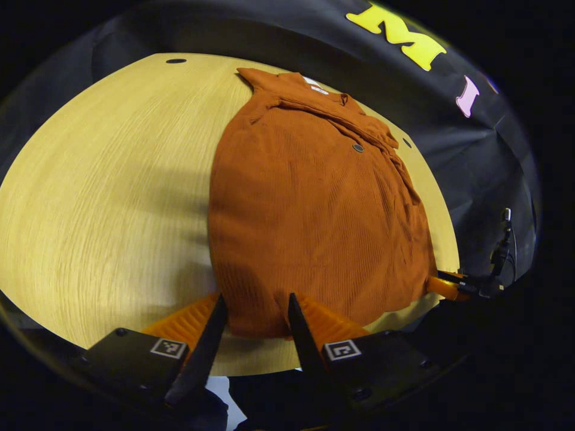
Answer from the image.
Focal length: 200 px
Query: Between the shirt at (x=313, y=209) and the spot at (x=200, y=228), what's closest to the camera?
Result: the spot at (x=200, y=228)
Query: Find the distance between the desk at (x=110, y=191) and the camera. Report lengths in metres.
Result: 0.122 m
Query: camera to the spot at (x=391, y=250) longer than camera to the spot at (x=332, y=335)?
Result: yes
Query: How far away does the spot at (x=247, y=282) sit from the point where this was shot (metres)?
Result: 0.142 m
Query: checking depth order, the spot at (x=384, y=104) or the spot at (x=411, y=176) nearer the camera?
Result: the spot at (x=411, y=176)
Query: Distance from the shirt at (x=313, y=209) to the desk at (x=110, y=191) (metres)?
Result: 0.215 m
Query: please estimate depth for the spot at (x=361, y=300)
Report lengths in metres.
Result: 0.185 m
